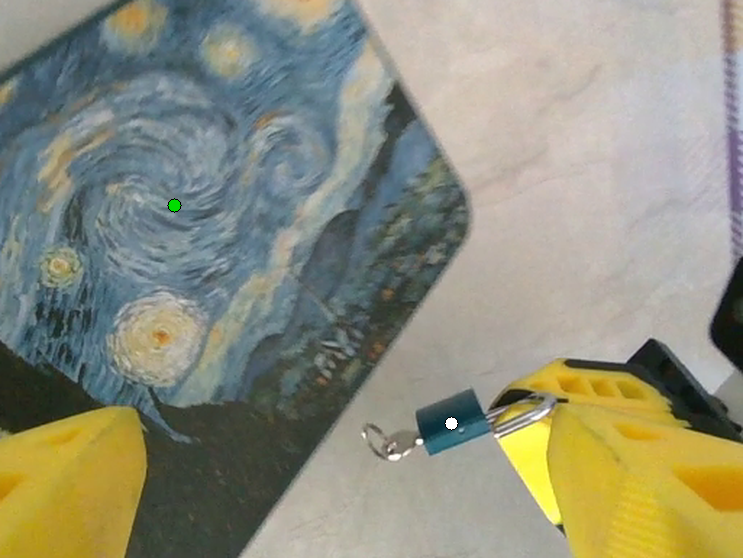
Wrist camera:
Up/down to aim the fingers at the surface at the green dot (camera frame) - Up.
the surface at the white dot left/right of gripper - Right.
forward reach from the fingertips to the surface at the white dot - 8 cm.
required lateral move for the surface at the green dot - Left.
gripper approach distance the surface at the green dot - 6 cm.
